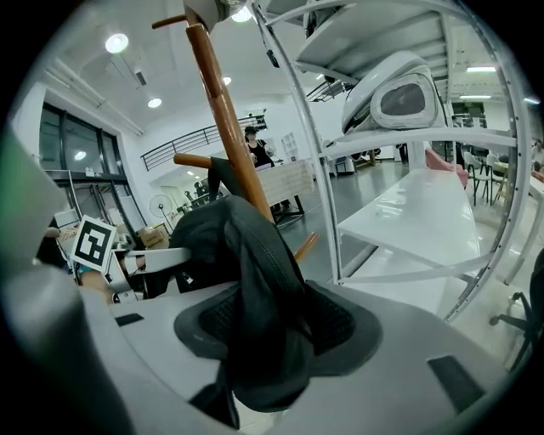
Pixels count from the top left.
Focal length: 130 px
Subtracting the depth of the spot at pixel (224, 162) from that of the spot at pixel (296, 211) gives 1.72 meters.
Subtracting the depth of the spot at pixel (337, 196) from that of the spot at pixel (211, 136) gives 2.56 meters.
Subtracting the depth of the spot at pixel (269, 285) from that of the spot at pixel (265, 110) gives 4.80 meters.
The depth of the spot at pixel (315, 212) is 1.77 meters.
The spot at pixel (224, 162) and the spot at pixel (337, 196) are 2.27 meters apart.
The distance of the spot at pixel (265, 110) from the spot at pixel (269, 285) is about 6.95 meters.
